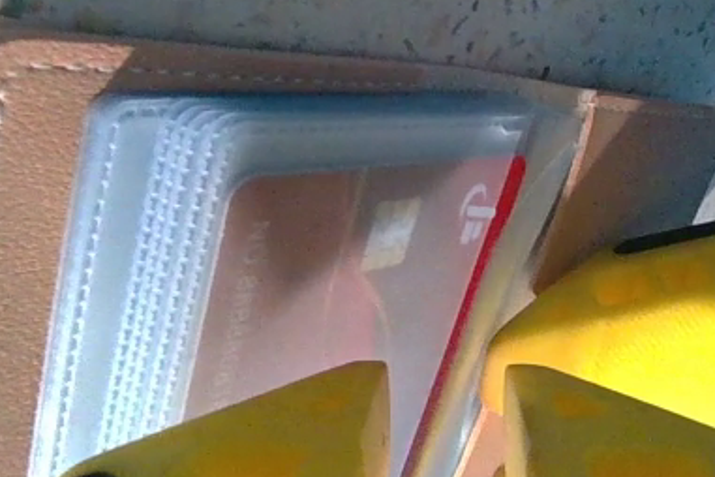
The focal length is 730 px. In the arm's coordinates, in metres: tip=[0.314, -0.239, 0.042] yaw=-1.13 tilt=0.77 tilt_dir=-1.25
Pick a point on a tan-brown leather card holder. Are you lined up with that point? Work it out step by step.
Tan-brown leather card holder: pixel (25, 87)
Where the gripper would land if lowered straight down: (361, 327)
Error right in the image ≈ -0.029 m
Error up in the image ≈ 0.046 m
Image right, in the arm's axes = (cos(yaw), sin(yaw)) = (cos(-1.13), sin(-1.13)) = (0.427, -0.904)
Image up, in the arm's axes = (-sin(yaw), cos(yaw)) = (0.904, 0.427)
Move = error right * image right + error up * image up = -0.029 * (0.427, -0.904) + 0.046 * (0.904, 0.427) = (0.029, 0.046) m
Target = tip + move = (0.314, -0.239) + (0.029, 0.046) = (0.343, -0.193) m
Distance to move = sqrt(0.029^2 + 0.046^2) = 0.054 m
Lined up (within 0.02 m)? 0.054 >= 0.02, so no
